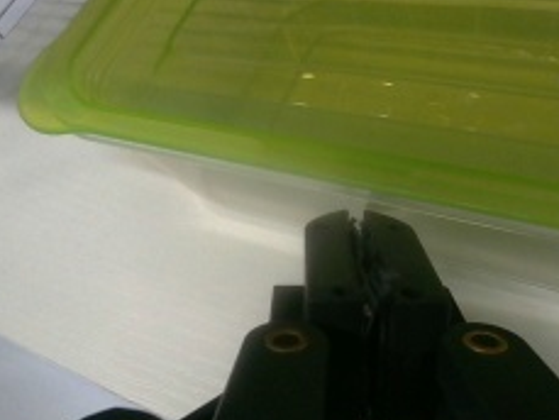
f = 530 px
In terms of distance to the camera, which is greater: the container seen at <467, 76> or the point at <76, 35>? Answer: container seen at <467, 76>
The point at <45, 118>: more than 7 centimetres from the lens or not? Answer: Yes.
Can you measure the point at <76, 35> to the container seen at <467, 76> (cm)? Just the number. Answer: 10.7
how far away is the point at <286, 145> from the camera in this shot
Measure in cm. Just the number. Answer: 8.3
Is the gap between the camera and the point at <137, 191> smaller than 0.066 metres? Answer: No.
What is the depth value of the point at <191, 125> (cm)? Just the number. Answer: 9.9
